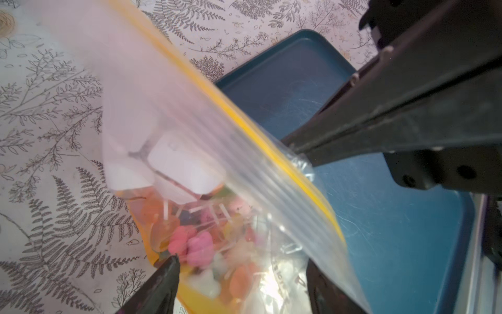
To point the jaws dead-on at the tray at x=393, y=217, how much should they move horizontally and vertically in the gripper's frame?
7.6 in to the right, 2.9 in down
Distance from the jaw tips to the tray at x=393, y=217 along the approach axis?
roughly 4.3 in
